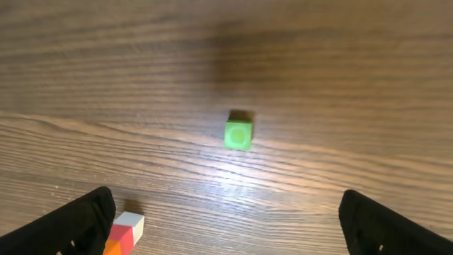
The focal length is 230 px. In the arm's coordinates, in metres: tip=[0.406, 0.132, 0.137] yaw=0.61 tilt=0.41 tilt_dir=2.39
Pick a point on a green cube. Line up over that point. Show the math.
Green cube: pixel (238, 133)
Spot straight below the gripper: (238, 150)
Offset right in the image ≈ -0.002 m
Offset up in the image ≈ 0.017 m
Image right, in the arm's axes = (cos(yaw), sin(yaw)) = (cos(0.61), sin(0.61)) = (0.820, 0.573)
Image up, in the arm's axes = (-sin(yaw), cos(yaw)) = (-0.573, 0.820)
Move = offset right × image right + offset up × image up = -0.002 × (0.820, 0.573) + 0.017 × (-0.573, 0.820) = (-0.011, 0.013) m
Goal = tip + move = (0.406, 0.132) + (-0.011, 0.013) = (0.395, 0.145) m
Length of the move = √((-0.011)² + 0.013²) = 0.017 m
Already lined up (within 0.02 m)? 0.017 < 0.02, so yes
